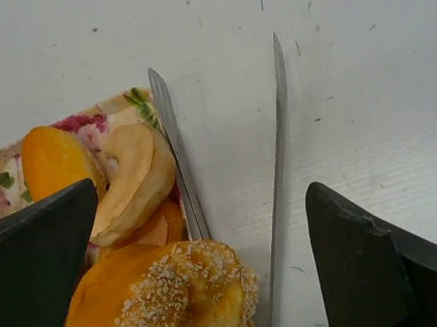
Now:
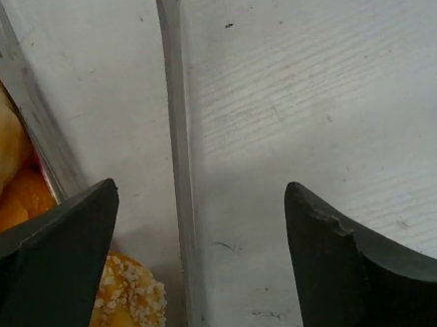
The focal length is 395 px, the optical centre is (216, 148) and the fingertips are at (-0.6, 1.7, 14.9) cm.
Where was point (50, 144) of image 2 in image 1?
[188, 183]
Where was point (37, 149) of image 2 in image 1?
[179, 184]
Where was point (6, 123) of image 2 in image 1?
[171, 162]
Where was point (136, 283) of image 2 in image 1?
[244, 269]
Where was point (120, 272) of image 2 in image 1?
[236, 258]
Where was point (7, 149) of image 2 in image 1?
[169, 178]
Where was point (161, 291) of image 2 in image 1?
[258, 281]
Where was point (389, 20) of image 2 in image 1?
[426, 126]
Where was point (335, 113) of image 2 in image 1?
[386, 183]
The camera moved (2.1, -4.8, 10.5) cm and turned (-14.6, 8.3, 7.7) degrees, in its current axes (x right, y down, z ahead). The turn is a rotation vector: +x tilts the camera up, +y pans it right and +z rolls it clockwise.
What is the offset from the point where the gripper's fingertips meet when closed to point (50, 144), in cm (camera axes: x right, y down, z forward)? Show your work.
In image 1: (188, 183)
Lens distortion: small
With the camera's turn undone = (188, 183) rotated by (14.6, -8.3, -7.7) degrees = (127, 89)
Disparity in x = 127 - 50 = 77 px
Pixels from centre = 127 - 216 = -89 px
Depth = (focal length × move right - pixels from centre × move ahead) / disparity = (395 × 2.1 - (-89) × 10.5) / 77 = (829.5 - (-934.5)) / 77 = 1764 / 77 = 22.9 cm
Right of the camera = (x - centre x) × depth / focal length = (50 - 216) × 22.9 / 395 = -9.6 cm
Down from the camera = (y - centre y) × depth / focal length = (144 - 148) × 22.9 / 395 = -0.2 cm
From the fingertips = (right, down, depth) - fingertips = (-9.6, -0.2, 22.9) - (-0.6, 1.7, 14.9) = (-9.0, -1.9, 8.0) cm
Between the fingers? no
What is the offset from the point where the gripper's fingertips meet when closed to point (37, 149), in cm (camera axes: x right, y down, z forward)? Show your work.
In image 1: (179, 184)
Lens distortion: small
With the camera's turn undone = (179, 184) rotated by (14.6, -8.3, -7.7) degrees = (118, 91)
Disparity in x = 118 - 37 = 81 px
Pixels from centre = 118 - 216 = -98 px
Depth = (focal length × move right - pixels from centre × move ahead) / disparity = (395 × 2.1 - (-98) × 10.5) / 81 = (829.5 - (-1029)) / 81 = 1858.5 / 81 = 22.9 cm
Right of the camera = (x - centre x) × depth / focal length = (37 - 216) × 22.9 / 395 = -10.4 cm
Down from the camera = (y - centre y) × depth / focal length = (149 - 148) × 22.9 / 395 = 0.1 cm
From the fingertips = (right, down, depth) - fingertips = (-10.4, 0.1, 22.9) - (-0.6, 1.7, 14.9) = (-9.8, -1.6, 8.0) cm
Between the fingers? no
